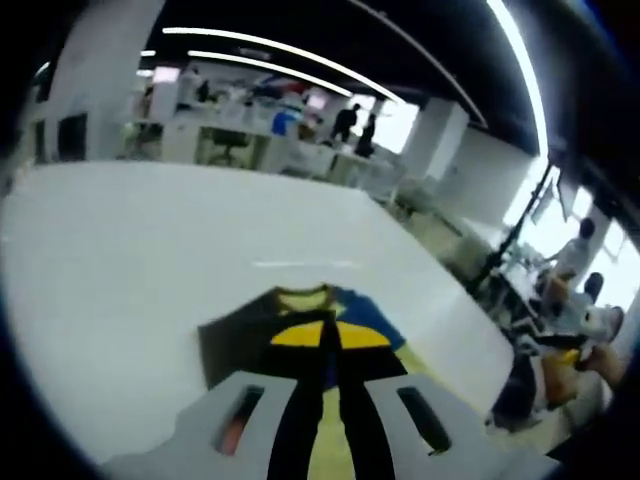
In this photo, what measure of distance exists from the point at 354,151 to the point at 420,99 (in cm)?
315.6

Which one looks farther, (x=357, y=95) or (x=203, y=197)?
(x=357, y=95)

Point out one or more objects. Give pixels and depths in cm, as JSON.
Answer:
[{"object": "black sleeve", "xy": [235, 340], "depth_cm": 28.5}, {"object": "shirt", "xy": [370, 314], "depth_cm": 44.1}]

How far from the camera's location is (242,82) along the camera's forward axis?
14.332 feet

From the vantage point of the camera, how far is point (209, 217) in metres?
0.525

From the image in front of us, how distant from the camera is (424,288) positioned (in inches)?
24.13

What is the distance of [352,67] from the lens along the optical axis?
13.259ft

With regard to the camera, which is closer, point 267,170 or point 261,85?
point 267,170

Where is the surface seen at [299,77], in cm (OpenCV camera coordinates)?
(-80.5, -443.7, 480.6)

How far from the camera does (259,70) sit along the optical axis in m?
4.340

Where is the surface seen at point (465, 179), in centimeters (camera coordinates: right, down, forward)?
(319.8, -126.7, 408.1)

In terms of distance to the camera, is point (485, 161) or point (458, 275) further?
point (485, 161)

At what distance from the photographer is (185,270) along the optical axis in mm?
356

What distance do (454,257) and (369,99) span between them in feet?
17.498

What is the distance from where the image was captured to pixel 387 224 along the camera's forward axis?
947 mm

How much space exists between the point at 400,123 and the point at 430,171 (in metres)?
1.837

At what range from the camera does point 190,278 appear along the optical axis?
348 mm

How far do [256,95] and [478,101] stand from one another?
5464mm
